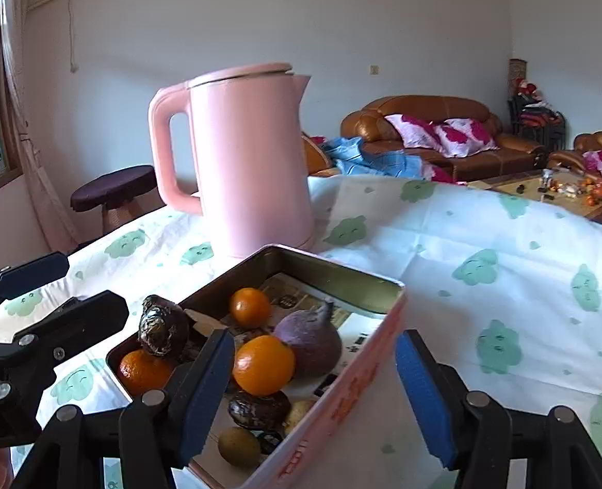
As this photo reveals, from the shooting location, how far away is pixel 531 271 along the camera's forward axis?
296mm

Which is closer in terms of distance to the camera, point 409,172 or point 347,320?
point 347,320

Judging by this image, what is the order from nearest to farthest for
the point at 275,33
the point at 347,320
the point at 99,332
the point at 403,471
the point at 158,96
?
the point at 99,332
the point at 403,471
the point at 347,320
the point at 158,96
the point at 275,33

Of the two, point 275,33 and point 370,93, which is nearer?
point 275,33

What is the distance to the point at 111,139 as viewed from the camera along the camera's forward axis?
1941mm

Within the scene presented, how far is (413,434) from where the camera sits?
17.1 cm

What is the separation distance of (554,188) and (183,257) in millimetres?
1978

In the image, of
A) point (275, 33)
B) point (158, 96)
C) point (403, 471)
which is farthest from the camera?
point (275, 33)

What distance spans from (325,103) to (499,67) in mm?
2721

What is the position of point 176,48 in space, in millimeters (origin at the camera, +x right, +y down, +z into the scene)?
(-929, -1444, 1874)

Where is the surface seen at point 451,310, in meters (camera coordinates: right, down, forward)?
(0.143, 0.063, 0.274)

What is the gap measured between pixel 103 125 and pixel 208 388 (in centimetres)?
246.3

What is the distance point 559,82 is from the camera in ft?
8.639

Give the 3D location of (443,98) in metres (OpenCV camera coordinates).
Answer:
(1.425, -1.496, 2.733)

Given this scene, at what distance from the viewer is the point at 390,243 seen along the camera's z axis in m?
0.386

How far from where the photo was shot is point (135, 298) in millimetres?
334

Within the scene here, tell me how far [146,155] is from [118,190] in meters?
0.576

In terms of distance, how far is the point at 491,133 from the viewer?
2.808 metres

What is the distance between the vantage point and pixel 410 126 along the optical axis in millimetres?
2267

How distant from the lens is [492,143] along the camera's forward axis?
8.484 ft

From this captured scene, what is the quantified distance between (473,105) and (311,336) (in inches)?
142.34

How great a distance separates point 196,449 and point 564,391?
263 mm

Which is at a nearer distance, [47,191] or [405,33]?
[47,191]
